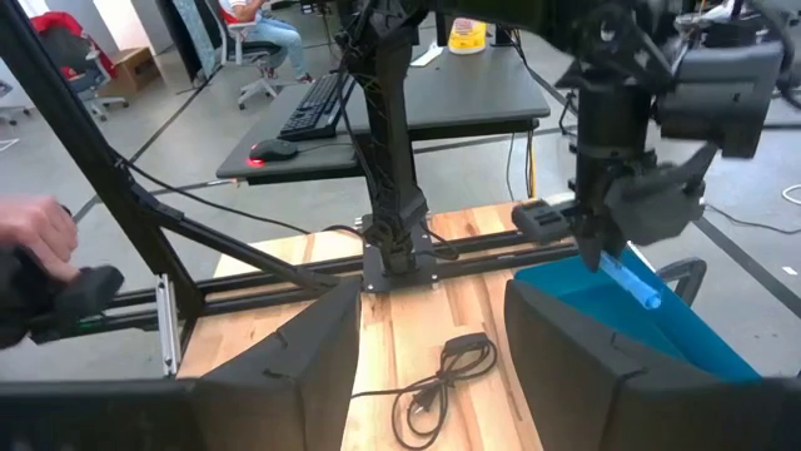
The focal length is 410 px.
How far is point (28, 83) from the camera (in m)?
0.454
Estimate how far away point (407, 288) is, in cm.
69.2
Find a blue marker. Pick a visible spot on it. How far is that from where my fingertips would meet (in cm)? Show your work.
Where the fingertips would meet: at (435, 297), depth ~ 10.9 cm
Blue marker: at (646, 295), depth ~ 38.7 cm
Forward = object depth - fingertip depth = 38.7 - 10.9 = 27.8 cm
Right of the fingertips ~ 23.0 cm
Down from the fingertips ~ 4.6 cm
Total distance = sqrt(forward**2 + right**2 + down**2) = sqrt(27.8**2 + 23.0**2 + 4.6**2) = 36.4 cm
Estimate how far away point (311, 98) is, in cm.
121.5
